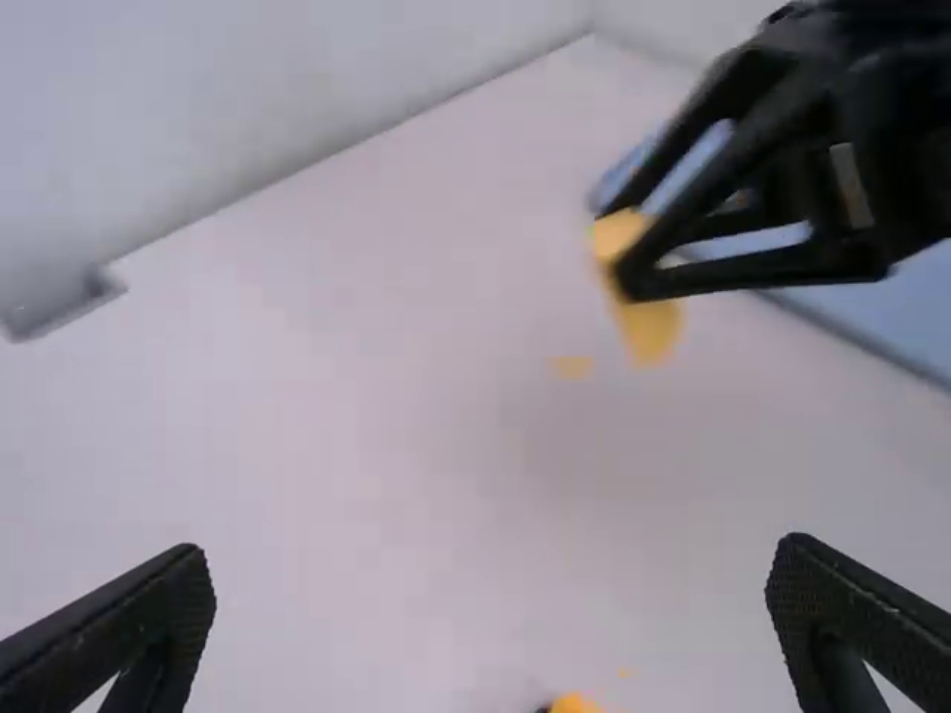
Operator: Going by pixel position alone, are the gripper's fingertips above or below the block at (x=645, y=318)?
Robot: below
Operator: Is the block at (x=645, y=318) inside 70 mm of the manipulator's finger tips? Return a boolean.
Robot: false
